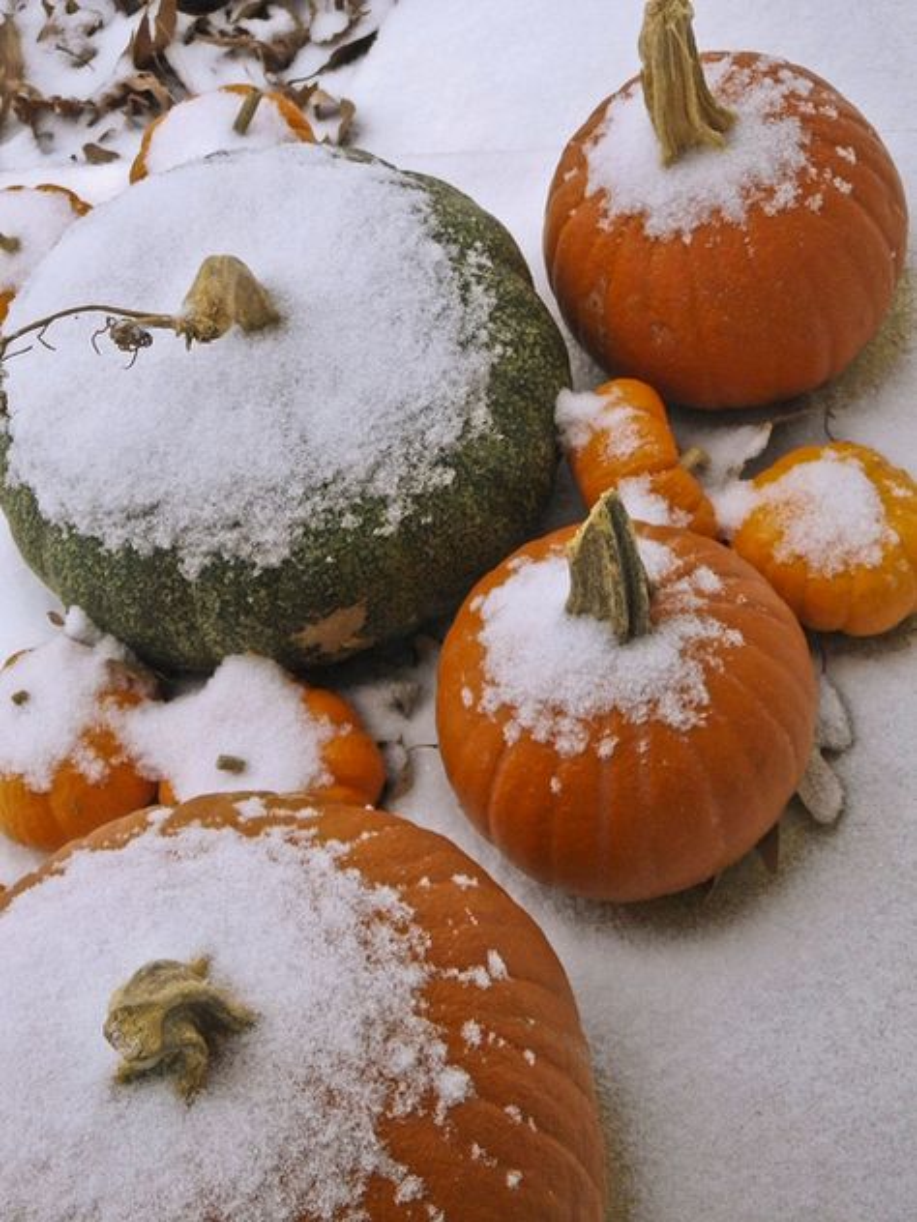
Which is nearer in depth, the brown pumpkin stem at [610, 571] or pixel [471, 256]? The brown pumpkin stem at [610, 571] is closest.
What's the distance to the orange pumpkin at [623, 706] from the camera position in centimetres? It's roughly 101.1 cm from the lens.
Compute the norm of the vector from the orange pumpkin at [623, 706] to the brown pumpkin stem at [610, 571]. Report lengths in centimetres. ~7.5 cm
